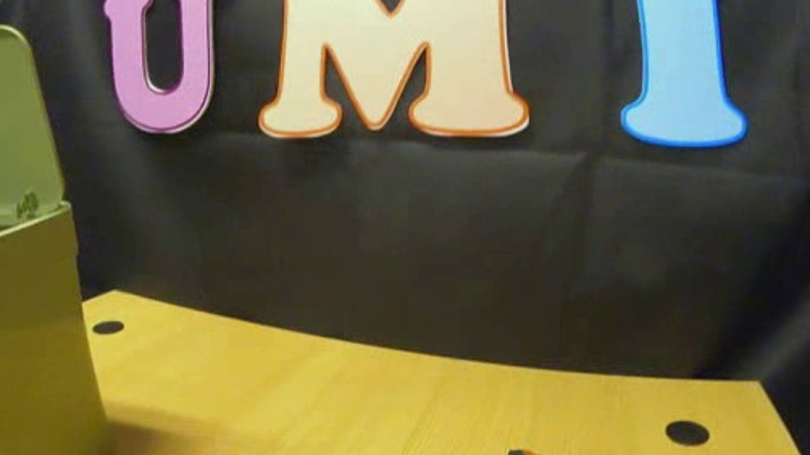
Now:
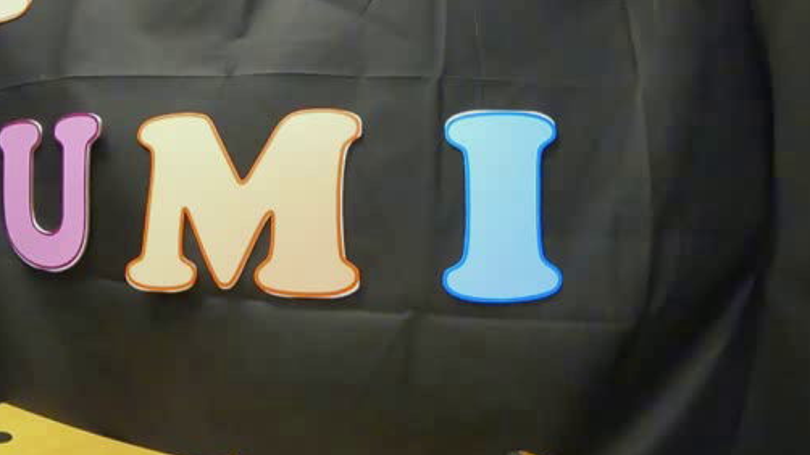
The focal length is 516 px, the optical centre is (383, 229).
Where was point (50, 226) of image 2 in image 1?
[168, 85]
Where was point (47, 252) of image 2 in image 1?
[164, 112]
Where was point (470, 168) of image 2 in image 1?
[643, 3]
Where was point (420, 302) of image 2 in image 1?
[596, 142]
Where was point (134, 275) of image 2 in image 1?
[269, 120]
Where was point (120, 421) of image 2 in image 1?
[248, 296]
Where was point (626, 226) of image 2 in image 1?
[803, 81]
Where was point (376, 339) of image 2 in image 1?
[548, 185]
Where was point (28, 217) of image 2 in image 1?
[141, 78]
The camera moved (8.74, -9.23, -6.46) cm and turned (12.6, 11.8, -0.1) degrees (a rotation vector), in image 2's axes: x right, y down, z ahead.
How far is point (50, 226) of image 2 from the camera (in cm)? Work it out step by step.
In image 1: (168, 85)
Lens distortion: too large to triangulate
Depth ≈ 76.8 cm
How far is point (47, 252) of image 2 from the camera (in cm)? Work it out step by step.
In image 1: (164, 112)
Lens distortion: too large to triangulate
Depth ≈ 76.1 cm
